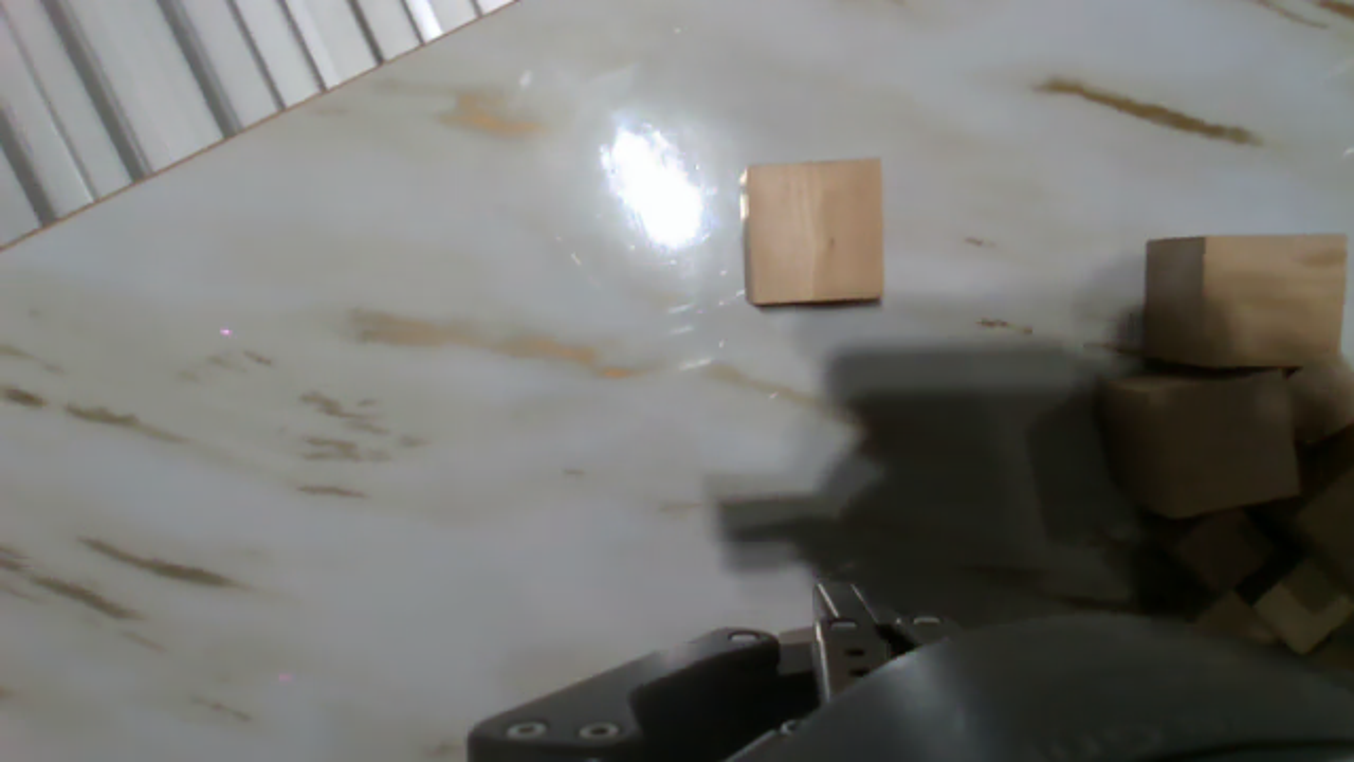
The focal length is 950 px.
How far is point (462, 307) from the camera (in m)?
0.403
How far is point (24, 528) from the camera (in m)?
0.423
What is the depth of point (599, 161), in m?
0.394
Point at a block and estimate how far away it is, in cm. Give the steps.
Pixel: (815, 202)
Opposite edges: (811, 164), (817, 301)
Apparent size = √((817 − 811)² + (301 − 164)²) = 137 px
Real size ≈ 4.9 cm
Distance from the camera = focal length × real size ÷ apparent size = 950 × 4.9 ÷ 137 = 34.0 cm
